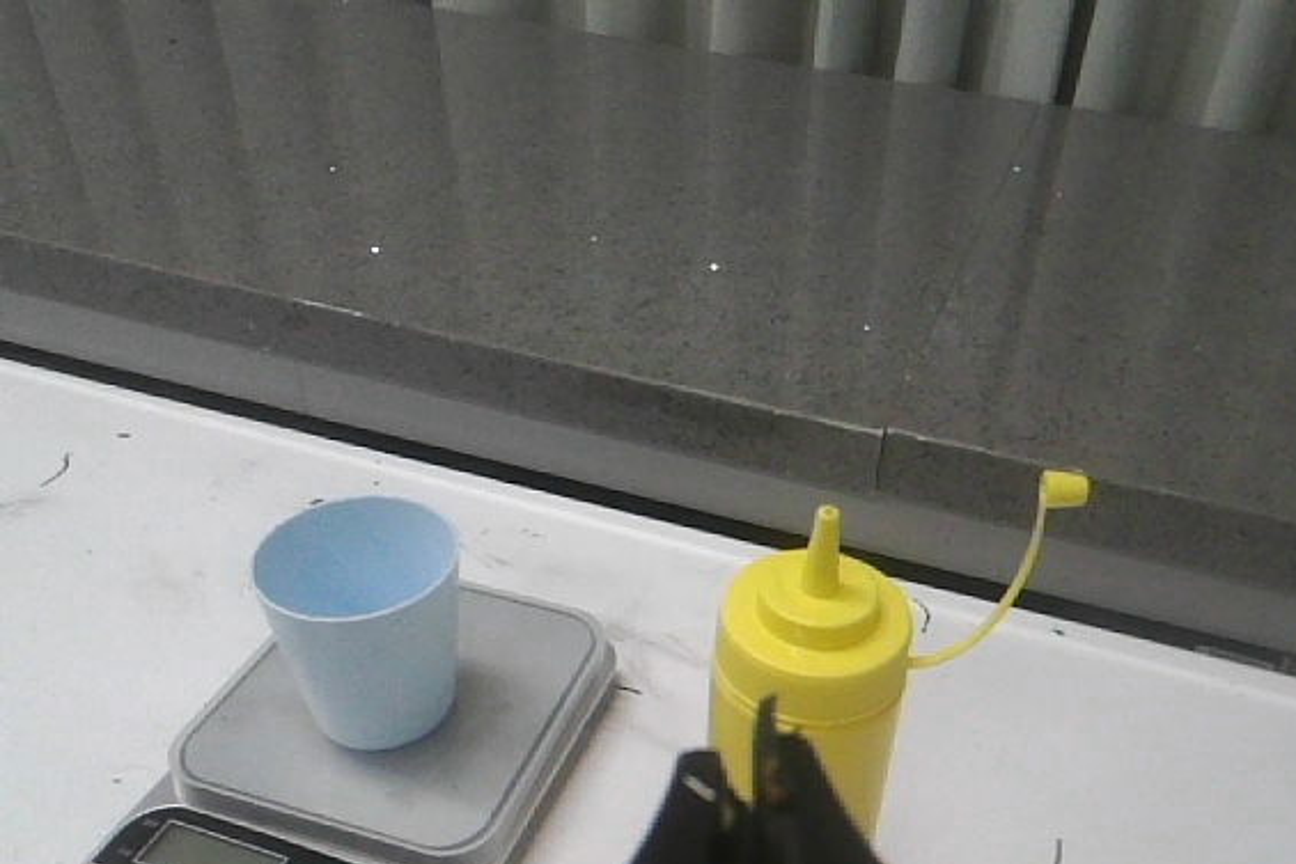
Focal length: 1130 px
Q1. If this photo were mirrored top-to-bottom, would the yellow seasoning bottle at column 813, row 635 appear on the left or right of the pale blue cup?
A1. right

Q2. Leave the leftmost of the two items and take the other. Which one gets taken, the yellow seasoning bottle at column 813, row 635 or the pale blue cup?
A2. the yellow seasoning bottle

